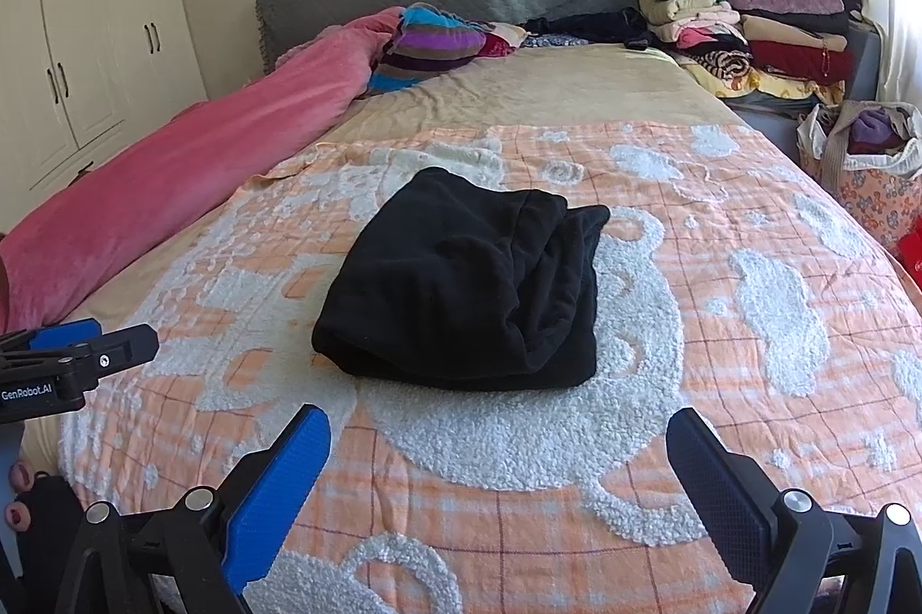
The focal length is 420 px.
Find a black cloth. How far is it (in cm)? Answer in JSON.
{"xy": [469, 288], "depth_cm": 28.1}
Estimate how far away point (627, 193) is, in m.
0.490
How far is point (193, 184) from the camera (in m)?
0.624
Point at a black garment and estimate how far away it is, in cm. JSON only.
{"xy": [617, 27], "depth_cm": 152.1}
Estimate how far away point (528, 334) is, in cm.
26.3
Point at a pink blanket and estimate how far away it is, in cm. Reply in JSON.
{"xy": [310, 91], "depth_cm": 85.4}
